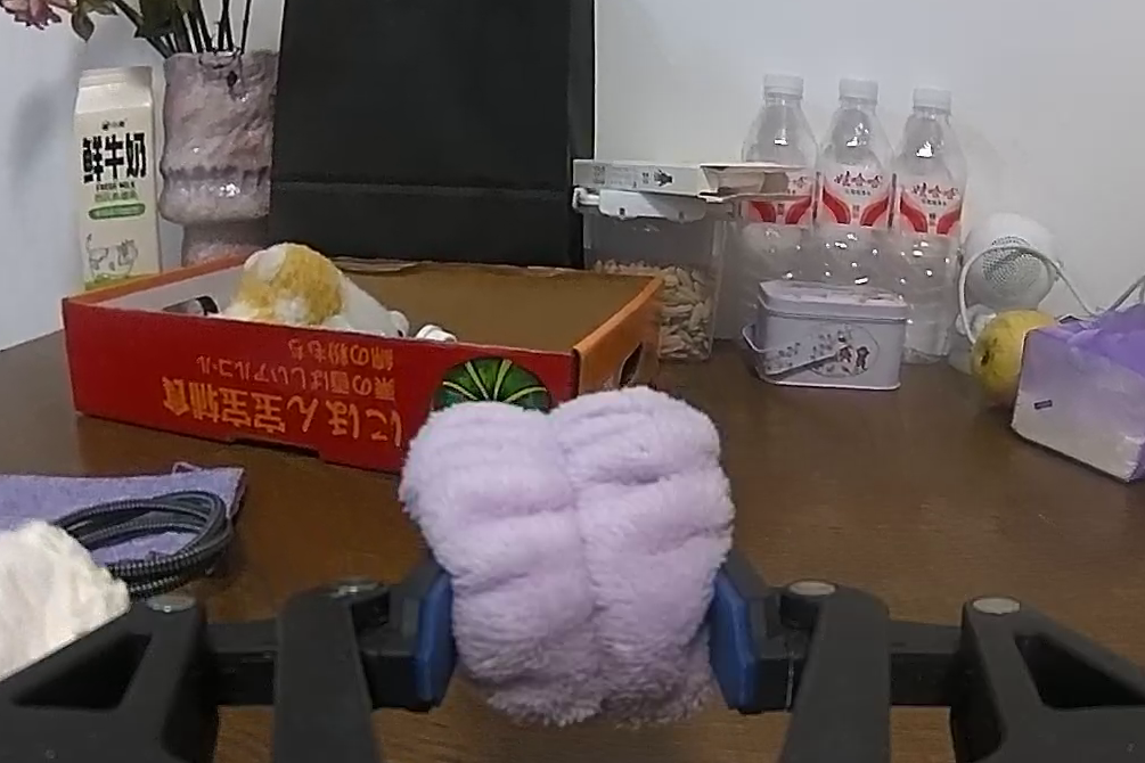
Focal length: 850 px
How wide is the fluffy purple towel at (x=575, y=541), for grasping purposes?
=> 4.4 cm
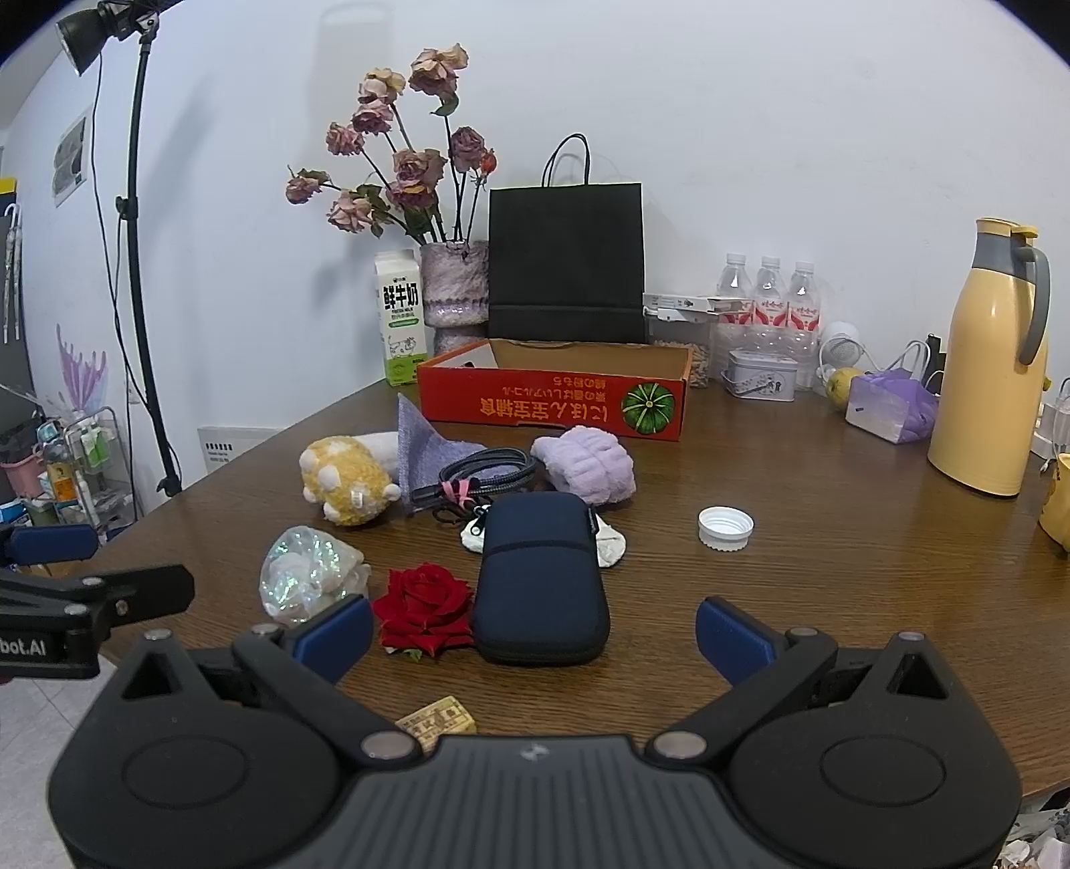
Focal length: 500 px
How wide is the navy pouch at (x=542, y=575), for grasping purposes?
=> 6.9 cm
